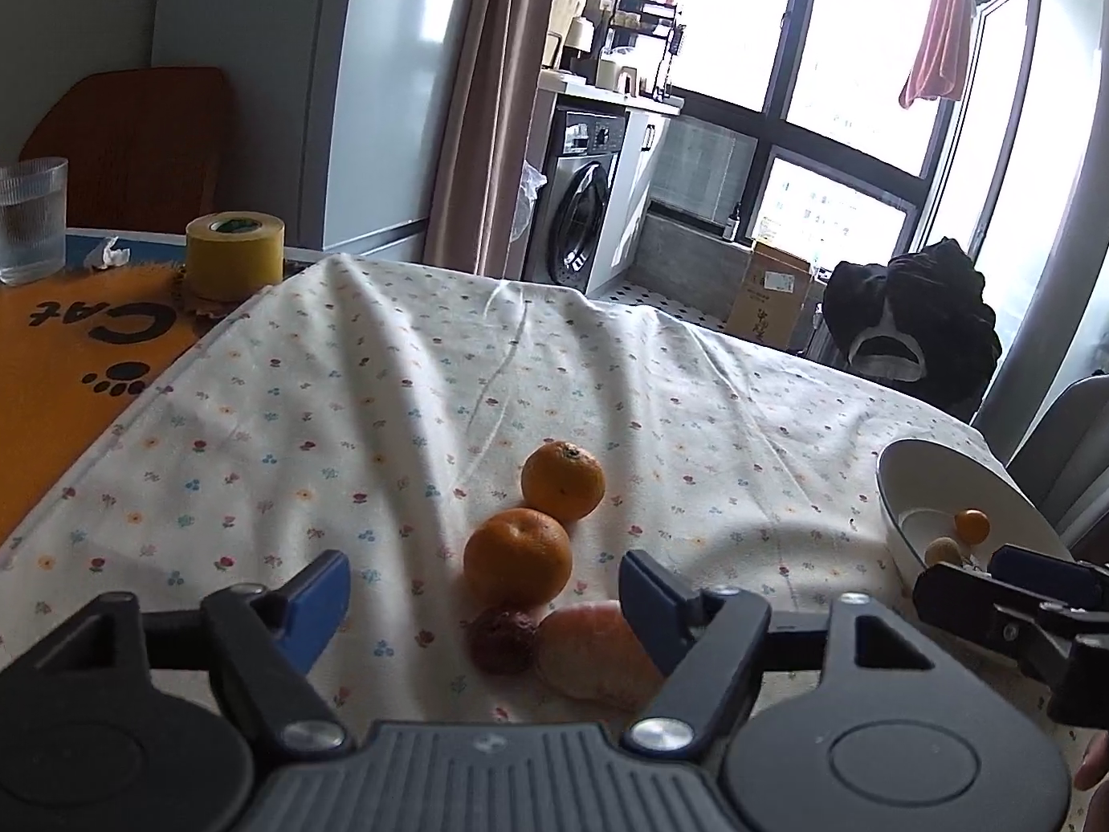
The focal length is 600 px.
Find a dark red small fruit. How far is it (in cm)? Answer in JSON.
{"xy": [500, 638], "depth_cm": 20.2}
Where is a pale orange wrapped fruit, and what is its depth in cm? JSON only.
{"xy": [593, 654], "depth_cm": 20.5}
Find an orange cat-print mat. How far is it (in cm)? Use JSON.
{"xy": [13, 381], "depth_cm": 29.1}
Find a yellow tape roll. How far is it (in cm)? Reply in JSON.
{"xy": [234, 255], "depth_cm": 40.2}
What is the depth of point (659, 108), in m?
2.138
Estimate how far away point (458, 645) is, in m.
0.213
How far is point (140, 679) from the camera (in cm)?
6.3
